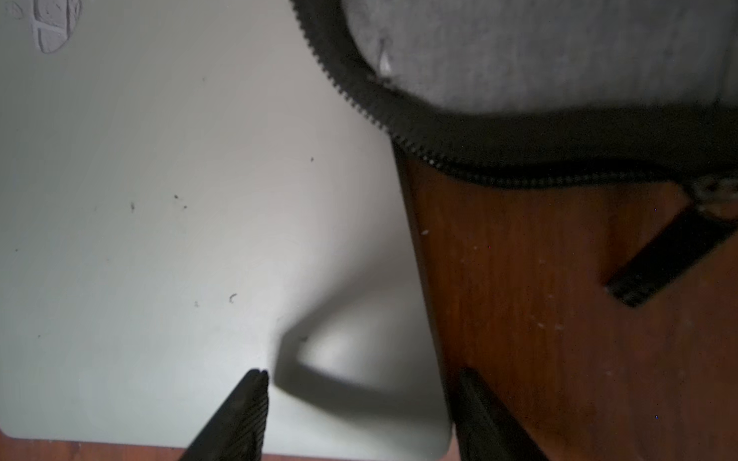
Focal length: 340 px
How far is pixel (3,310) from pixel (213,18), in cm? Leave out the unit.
16.1
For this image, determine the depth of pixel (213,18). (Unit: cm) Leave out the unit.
9.0
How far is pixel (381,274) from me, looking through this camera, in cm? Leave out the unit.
9.7
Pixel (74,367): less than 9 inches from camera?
Yes.
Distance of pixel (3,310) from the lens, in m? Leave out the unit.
0.152
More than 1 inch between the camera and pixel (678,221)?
Yes.
